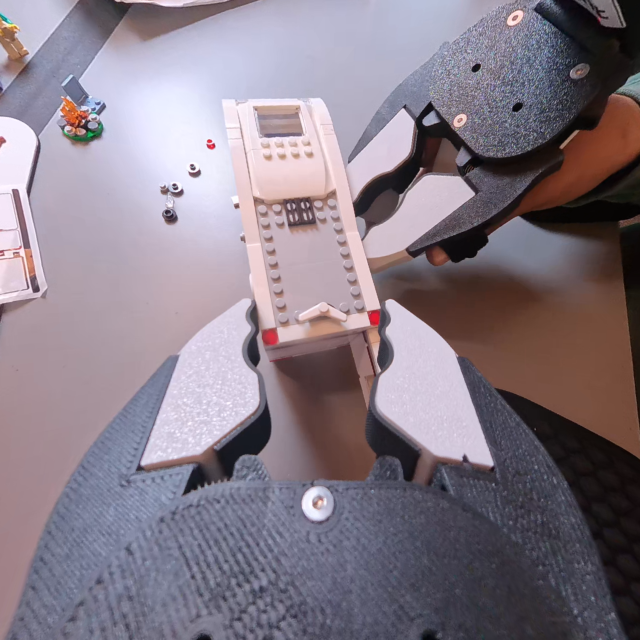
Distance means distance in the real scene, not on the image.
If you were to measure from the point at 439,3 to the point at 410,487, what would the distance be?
56.9cm

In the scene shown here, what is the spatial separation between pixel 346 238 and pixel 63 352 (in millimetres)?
210

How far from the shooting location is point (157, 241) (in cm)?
22.0

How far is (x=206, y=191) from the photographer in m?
0.24

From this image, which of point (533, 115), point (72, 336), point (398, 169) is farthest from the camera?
point (72, 336)

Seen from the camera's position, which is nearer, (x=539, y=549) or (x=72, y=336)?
(x=539, y=549)

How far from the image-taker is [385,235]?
0.510 feet

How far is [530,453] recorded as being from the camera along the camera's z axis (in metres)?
0.06

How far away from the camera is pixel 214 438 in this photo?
0.07 meters

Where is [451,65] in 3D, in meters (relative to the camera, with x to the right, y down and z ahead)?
(0.066, -0.127, 0.134)

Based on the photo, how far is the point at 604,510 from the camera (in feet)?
0.61

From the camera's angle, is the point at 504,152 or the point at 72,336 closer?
the point at 504,152

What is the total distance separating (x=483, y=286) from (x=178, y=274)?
0.873 ft

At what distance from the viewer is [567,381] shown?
231 millimetres

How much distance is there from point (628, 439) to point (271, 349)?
304 mm

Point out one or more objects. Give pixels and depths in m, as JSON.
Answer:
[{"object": "grey table", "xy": [138, 311], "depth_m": 0.203}]

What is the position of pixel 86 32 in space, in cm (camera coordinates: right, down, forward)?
(-23.5, -29.0, 27.0)

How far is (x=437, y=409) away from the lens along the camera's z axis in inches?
2.86
